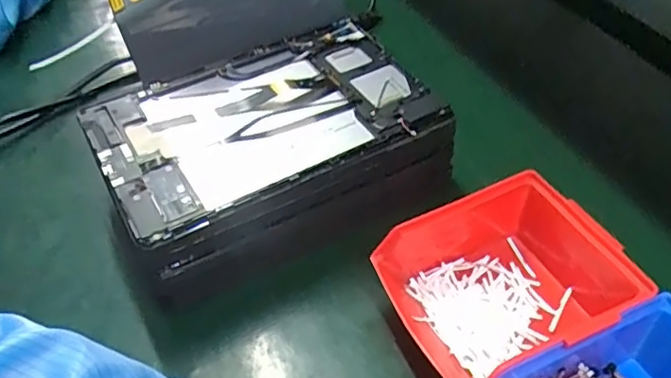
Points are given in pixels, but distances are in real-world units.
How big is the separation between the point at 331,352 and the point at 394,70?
0.22 meters

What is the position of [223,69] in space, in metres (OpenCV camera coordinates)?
(-0.088, -0.094, 0.464)

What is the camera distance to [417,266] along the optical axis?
1.411ft

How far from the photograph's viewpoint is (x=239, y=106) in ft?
1.46

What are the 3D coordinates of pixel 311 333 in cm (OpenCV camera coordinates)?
(-1.6, 10.0, 40.6)

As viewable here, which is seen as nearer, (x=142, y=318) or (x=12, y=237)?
(x=142, y=318)

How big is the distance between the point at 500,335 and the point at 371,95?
0.20 m

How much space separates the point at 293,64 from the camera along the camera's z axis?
48.0 cm

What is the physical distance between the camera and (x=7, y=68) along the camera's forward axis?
660 mm

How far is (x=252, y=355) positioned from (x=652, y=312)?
0.25 m

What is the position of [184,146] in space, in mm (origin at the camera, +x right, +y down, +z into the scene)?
(-107, -30, 418)

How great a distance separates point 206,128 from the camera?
16.86 inches

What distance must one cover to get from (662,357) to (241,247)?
0.903ft

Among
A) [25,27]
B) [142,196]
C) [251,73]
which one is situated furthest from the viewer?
[25,27]

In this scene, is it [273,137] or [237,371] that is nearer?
[237,371]

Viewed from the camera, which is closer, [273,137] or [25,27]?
[273,137]

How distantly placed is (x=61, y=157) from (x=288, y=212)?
0.853 feet

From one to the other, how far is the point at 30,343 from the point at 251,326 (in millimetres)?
150

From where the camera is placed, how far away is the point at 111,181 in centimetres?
39.1

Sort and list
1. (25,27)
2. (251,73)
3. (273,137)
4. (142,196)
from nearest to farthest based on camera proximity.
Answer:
(142,196)
(273,137)
(251,73)
(25,27)

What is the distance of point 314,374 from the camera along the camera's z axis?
1.262ft

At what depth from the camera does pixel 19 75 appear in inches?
26.03

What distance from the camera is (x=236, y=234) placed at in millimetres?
392
